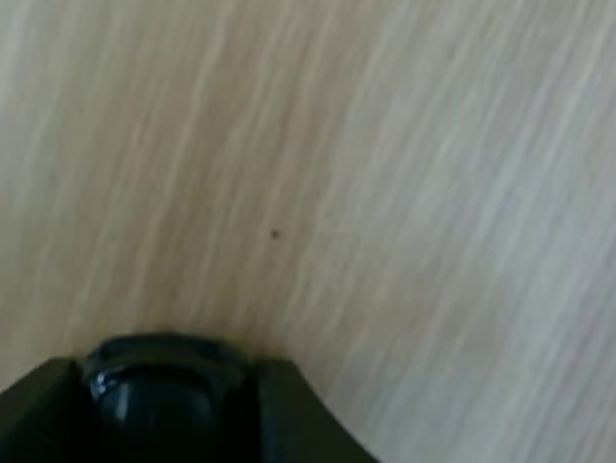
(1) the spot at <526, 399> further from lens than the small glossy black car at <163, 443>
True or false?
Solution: true
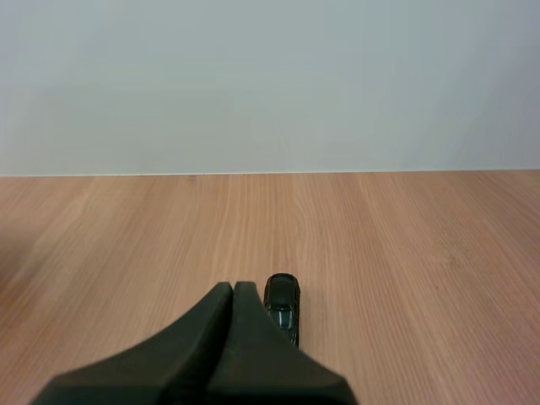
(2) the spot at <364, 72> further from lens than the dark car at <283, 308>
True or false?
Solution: true
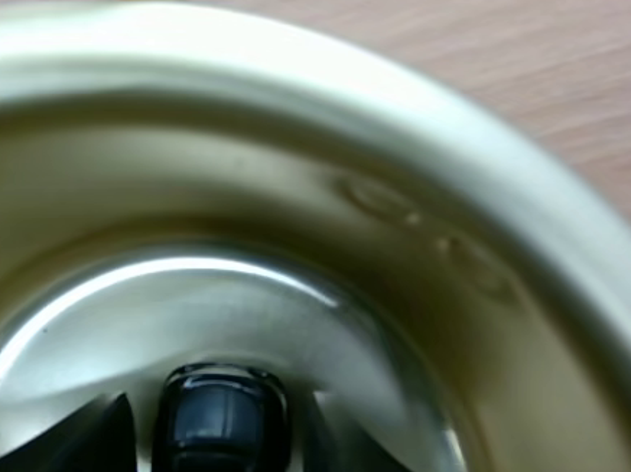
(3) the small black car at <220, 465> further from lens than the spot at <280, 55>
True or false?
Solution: true
